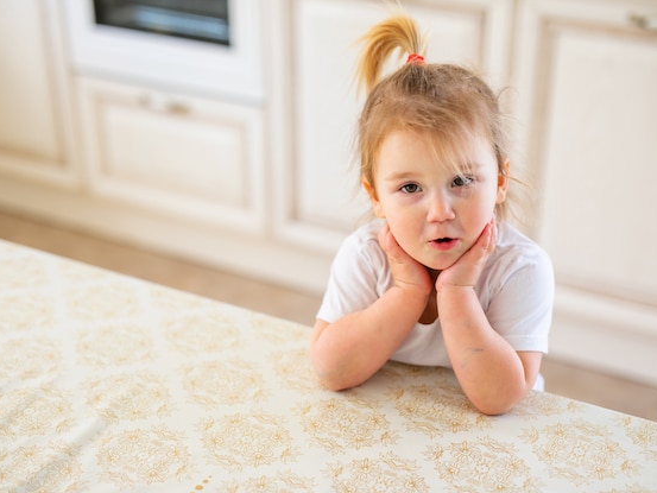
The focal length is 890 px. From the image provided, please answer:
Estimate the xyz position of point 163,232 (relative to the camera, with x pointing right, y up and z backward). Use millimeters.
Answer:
(-485, 42, -2614)

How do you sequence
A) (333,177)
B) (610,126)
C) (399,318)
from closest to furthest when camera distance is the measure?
1. (399,318)
2. (610,126)
3. (333,177)

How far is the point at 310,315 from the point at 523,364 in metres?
1.35

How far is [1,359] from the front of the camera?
1045mm

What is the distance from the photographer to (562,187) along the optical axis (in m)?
1.93

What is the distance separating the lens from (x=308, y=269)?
2406 mm

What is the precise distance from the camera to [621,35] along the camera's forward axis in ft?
5.76

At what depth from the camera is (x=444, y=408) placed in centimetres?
97

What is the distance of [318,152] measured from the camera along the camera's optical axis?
7.30ft

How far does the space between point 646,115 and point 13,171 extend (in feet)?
5.99

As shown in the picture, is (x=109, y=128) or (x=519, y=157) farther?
(x=109, y=128)

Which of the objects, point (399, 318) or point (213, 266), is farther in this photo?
point (213, 266)

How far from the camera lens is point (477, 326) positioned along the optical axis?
954 mm

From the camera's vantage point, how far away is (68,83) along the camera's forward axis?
2.49 m

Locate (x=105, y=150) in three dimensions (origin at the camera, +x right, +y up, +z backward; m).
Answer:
(-0.64, 0.27, -2.53)

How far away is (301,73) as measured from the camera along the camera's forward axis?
216 cm

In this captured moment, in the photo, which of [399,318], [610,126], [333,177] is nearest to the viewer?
[399,318]

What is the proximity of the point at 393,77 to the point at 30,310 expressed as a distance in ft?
1.81

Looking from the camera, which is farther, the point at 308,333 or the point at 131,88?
the point at 131,88

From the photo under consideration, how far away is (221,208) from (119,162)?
0.36 m

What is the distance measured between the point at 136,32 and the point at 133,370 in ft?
4.98

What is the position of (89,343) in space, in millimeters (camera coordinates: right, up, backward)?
(-288, -118, -1075)

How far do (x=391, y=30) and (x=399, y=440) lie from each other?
463 mm
